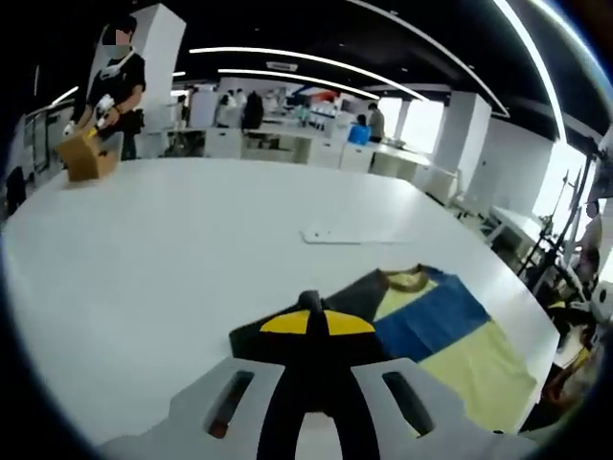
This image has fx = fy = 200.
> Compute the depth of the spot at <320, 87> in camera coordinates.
5303 millimetres
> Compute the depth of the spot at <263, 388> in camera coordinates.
48 millimetres
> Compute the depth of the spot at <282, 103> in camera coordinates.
5012 millimetres
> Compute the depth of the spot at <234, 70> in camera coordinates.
4257 millimetres
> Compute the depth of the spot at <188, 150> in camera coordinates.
2021 millimetres
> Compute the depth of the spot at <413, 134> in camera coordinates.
4836 millimetres
